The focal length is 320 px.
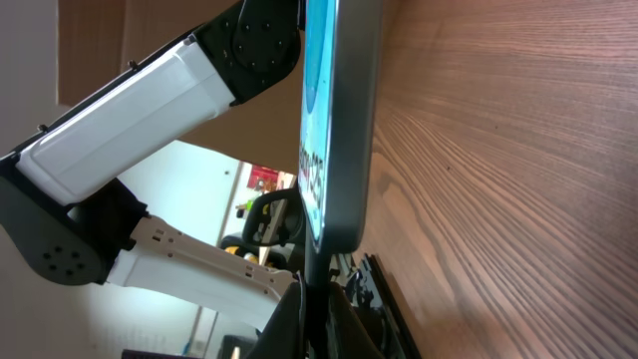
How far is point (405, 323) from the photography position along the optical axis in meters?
0.43

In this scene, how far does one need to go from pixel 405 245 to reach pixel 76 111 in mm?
424

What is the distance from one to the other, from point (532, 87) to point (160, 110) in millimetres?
358

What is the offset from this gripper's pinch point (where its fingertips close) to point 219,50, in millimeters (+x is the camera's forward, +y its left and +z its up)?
(135, 68, 127)

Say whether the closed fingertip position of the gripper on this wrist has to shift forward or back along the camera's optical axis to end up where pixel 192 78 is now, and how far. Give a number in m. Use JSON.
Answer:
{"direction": "forward", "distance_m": 0.145}

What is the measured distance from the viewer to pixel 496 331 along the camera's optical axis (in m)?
0.30

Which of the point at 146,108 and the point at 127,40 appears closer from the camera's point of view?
the point at 146,108

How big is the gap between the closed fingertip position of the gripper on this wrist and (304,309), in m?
0.02

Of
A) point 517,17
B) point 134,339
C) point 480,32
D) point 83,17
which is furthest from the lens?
point 134,339

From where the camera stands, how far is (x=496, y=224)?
331 millimetres

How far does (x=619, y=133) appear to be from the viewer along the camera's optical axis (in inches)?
9.61

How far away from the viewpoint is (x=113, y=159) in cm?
26.6

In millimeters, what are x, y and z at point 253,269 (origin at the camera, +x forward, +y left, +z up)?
(377, 72, -106)

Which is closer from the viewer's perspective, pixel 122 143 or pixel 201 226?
pixel 122 143

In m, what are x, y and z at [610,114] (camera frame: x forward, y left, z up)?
(0.254, -0.234, 0.051)

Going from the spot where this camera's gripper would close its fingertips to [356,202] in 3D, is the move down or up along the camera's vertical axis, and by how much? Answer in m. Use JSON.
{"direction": "up", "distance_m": 0.031}

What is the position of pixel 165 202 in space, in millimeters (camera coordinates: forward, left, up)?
(2426, 1128, -181)

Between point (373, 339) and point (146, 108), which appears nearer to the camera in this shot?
point (146, 108)

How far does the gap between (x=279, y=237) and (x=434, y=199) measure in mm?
1730

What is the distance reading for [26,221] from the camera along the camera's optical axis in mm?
269

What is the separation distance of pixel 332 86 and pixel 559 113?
33.6cm

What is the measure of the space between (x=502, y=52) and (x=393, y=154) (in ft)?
0.82

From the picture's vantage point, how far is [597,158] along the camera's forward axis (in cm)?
25.4

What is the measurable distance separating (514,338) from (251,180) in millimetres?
2189

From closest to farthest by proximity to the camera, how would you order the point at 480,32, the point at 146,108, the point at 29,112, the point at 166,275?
the point at 146,108
the point at 166,275
the point at 480,32
the point at 29,112

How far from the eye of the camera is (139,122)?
252 millimetres

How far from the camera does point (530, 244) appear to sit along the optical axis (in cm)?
28.9
